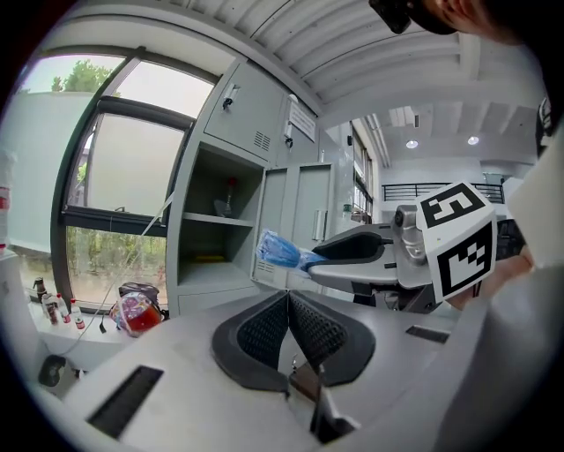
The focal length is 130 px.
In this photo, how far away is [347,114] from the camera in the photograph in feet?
4.179

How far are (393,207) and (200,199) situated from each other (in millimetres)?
6679

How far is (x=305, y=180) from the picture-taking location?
0.418m

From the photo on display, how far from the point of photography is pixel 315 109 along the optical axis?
1350 mm

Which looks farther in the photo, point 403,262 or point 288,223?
point 288,223

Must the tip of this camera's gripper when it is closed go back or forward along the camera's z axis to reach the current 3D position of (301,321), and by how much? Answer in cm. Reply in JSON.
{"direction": "back", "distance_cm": 2.7}

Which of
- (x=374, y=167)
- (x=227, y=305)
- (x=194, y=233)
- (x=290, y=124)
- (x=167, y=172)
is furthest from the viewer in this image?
(x=374, y=167)

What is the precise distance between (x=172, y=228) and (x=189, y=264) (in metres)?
0.277

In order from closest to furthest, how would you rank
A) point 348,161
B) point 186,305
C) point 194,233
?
1. point 186,305
2. point 194,233
3. point 348,161

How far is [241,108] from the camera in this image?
37.9 cm

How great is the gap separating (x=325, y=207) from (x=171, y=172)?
104.6 centimetres

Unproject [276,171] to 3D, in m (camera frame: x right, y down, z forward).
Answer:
(-0.028, -0.196, 0.463)

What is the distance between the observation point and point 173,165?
0.761 meters

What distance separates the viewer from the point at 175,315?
281 mm

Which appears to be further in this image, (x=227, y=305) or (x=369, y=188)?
(x=369, y=188)

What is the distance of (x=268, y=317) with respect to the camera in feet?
0.249

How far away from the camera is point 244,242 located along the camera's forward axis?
0.563 m

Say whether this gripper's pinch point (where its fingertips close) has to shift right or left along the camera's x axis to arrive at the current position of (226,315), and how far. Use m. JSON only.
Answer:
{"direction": "left", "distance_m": 0.041}

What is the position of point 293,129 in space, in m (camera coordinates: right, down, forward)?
(0.044, -0.469, 0.566)

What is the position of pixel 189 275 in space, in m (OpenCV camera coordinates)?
(-0.319, 0.169, 0.377)

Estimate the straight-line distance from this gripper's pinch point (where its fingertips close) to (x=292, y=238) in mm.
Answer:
300

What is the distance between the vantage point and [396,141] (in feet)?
12.343

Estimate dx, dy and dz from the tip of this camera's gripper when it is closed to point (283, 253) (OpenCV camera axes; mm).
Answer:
(-9, -21, 43)

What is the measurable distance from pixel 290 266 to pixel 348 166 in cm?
120.9

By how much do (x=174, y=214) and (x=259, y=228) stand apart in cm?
27.3

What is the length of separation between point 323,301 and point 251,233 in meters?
0.475

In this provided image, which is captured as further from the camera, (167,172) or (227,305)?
(167,172)
